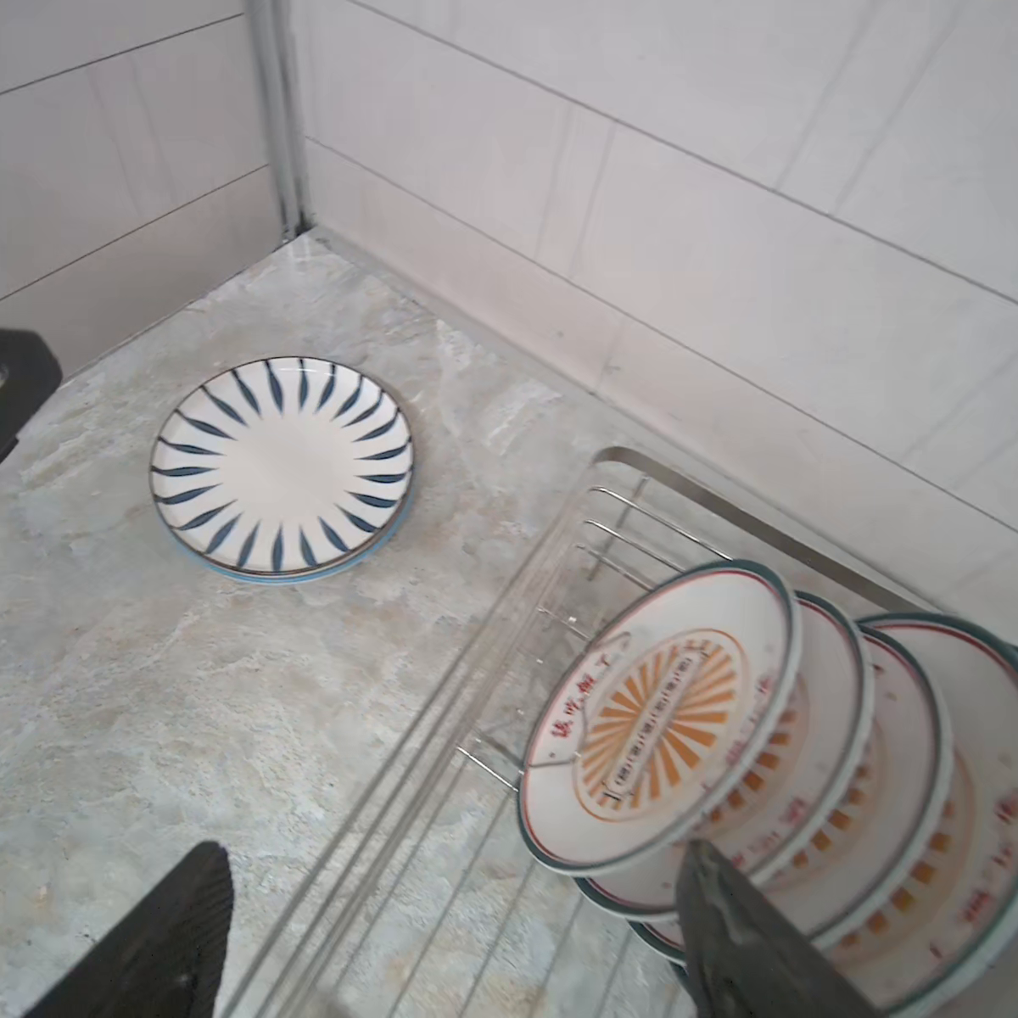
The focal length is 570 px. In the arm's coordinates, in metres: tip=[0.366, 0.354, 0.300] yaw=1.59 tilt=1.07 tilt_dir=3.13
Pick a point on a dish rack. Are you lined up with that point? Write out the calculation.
Dish rack: at (426, 920)
Going straight down, the gripper lands at: (401, 941)
Gap right in the image ≈ 0.014 m
Gap up in the image ≈ 0.009 m
Image right, in the arm's axes = (cos(yaw), sin(yaw)) = (cos(1.59), sin(1.59)) = (-0.019, 1.000)
Image up, in the arm's axes = (-sin(yaw), cos(yaw)) = (-1.000, -0.019)
Move = gap right · image right + gap up · image up = 0.014 · (-0.019, 1.000) + 0.009 · (-1.000, -0.019) = (-0.009, 0.014) m
New position = tip + move = (0.366, 0.354) + (-0.009, 0.014) = (0.357, 0.368) m
Length of the move = √((-0.009)² + 0.014²) = 0.017 m
Lined up (within 0.02 m)? 0.017 < 0.02, so yes
